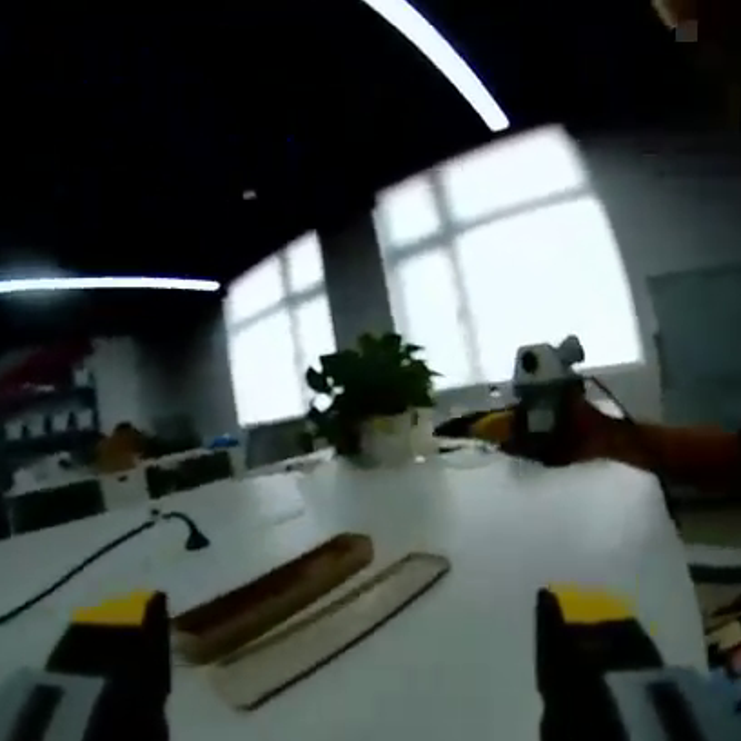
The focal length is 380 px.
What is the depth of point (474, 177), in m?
2.221
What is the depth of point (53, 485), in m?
2.096
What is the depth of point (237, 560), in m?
0.456
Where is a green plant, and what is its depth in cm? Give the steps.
Position in the image: (375, 378)
Opposite edges: (310, 422), (417, 356)
Apparent span = sqrt((417 - 310)^2 + (422 - 356)^2) = 126 px
True span ≈ 35.1 cm
Depth = focal length * true span / apparent span = 380 * 35.1 / 126 = 105.9 cm
